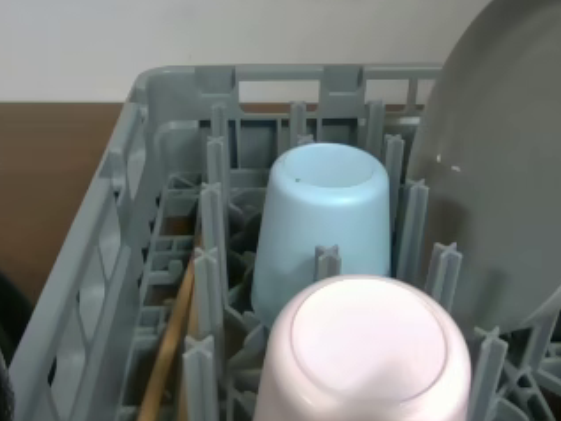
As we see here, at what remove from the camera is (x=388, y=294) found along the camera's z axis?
172 millimetres

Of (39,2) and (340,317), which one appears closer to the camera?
(340,317)

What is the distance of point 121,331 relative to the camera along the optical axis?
28.8cm

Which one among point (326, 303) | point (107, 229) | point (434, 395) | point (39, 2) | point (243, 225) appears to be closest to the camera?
point (434, 395)

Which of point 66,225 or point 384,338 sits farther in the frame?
point 66,225

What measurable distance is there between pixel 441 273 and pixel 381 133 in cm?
19.6

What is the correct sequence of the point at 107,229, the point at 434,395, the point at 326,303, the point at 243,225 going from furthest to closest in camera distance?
the point at 243,225, the point at 107,229, the point at 326,303, the point at 434,395

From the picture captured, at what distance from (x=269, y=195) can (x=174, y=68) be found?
0.181m

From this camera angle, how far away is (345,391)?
14.9 centimetres

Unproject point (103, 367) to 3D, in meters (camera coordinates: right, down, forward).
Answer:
(-0.077, 0.068, 0.256)

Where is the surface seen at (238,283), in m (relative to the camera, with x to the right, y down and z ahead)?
(-0.026, 0.045, 0.362)

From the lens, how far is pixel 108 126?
1.881 ft

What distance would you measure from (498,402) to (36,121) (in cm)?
49.8

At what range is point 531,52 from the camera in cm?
29.8

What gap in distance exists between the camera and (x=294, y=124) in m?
0.428

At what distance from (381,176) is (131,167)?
15.0 centimetres

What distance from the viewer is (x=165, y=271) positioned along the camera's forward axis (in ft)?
1.213

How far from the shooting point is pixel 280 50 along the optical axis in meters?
0.595

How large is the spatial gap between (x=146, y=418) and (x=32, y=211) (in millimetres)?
245

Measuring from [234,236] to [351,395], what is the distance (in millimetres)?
250

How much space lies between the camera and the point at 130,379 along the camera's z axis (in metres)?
0.298

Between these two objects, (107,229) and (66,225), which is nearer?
(107,229)

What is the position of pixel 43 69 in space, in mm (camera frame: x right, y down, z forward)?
(-254, -151, 604)
